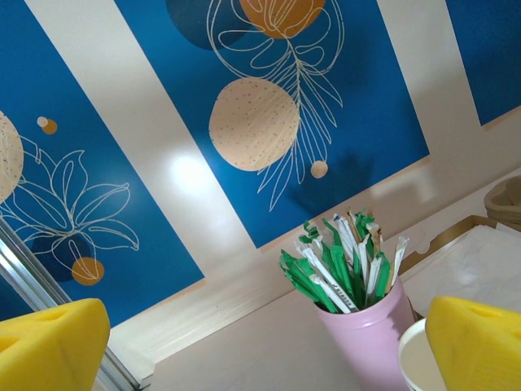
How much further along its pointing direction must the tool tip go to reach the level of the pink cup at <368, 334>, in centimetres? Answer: 18.4 centimetres
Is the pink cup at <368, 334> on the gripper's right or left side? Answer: Right
